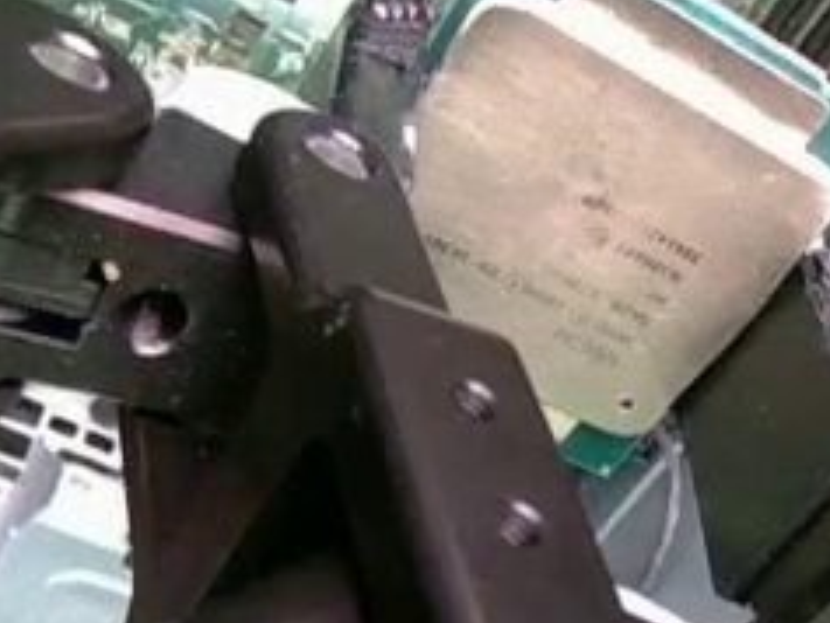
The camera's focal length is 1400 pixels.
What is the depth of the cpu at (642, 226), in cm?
15.2
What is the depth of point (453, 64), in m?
0.13
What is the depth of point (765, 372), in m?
0.15
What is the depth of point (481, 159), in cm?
13.9
